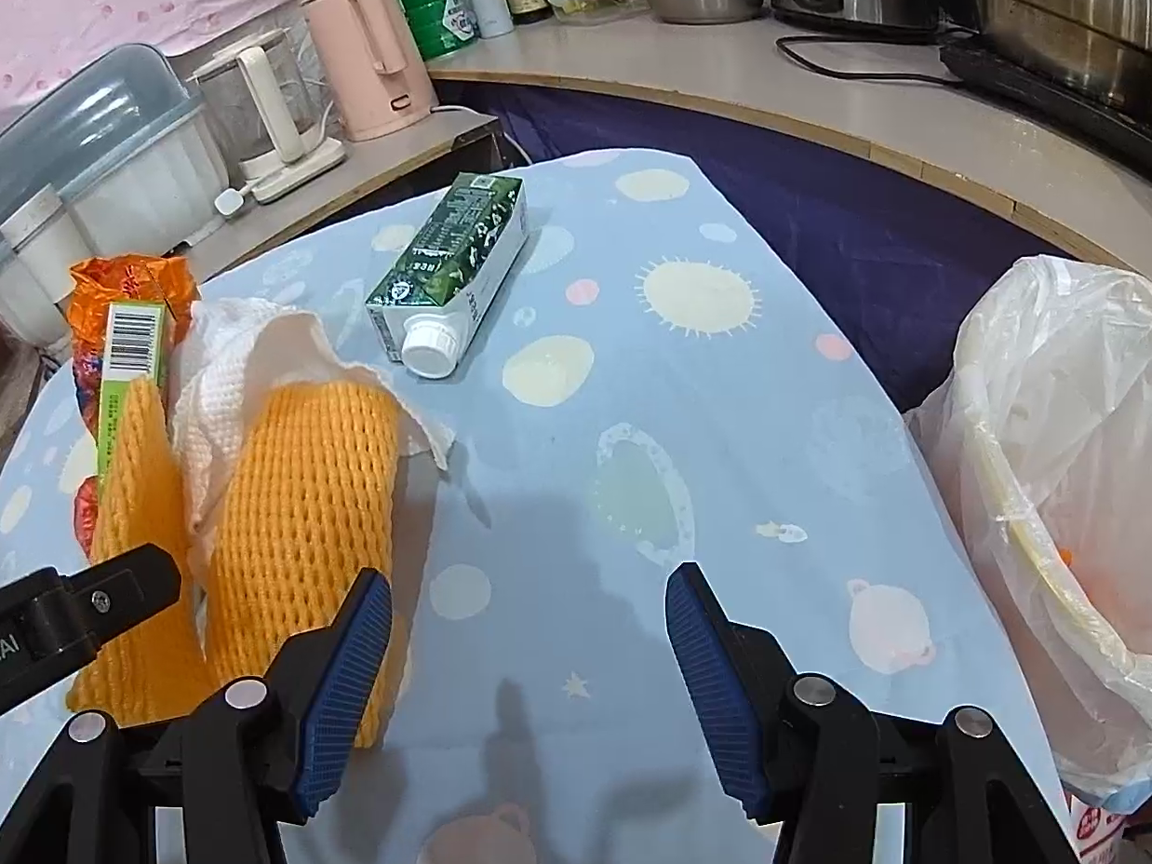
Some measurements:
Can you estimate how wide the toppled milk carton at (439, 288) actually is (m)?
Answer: Roughly 0.055 meters
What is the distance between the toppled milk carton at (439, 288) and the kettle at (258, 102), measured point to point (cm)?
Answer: Roughly 55.6 centimeters
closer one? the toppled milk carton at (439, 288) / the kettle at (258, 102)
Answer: The toppled milk carton
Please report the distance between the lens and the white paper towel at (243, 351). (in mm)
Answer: Roughly 190 millimeters
